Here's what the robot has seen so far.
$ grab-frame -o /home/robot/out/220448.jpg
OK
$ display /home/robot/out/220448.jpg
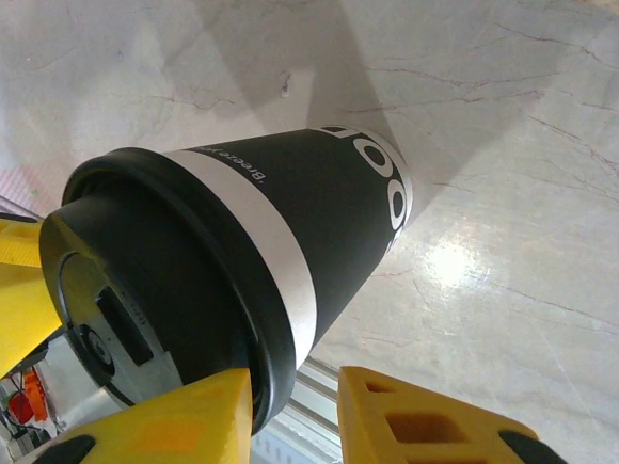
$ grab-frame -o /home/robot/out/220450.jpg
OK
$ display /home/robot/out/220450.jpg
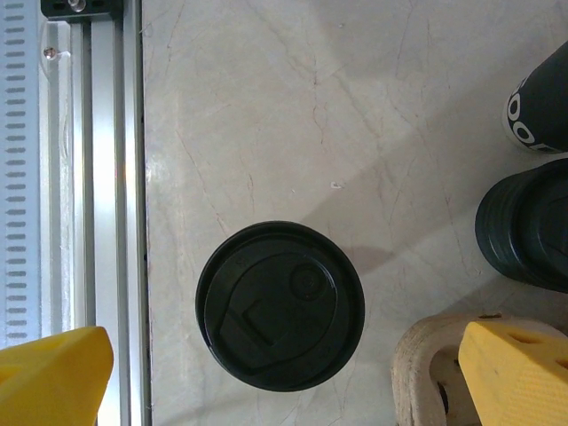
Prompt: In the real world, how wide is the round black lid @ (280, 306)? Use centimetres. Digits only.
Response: 8.7

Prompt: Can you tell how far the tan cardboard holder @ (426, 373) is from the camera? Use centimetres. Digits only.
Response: 20.6

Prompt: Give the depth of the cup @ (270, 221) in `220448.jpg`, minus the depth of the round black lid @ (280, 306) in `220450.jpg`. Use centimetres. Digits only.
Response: -6.6

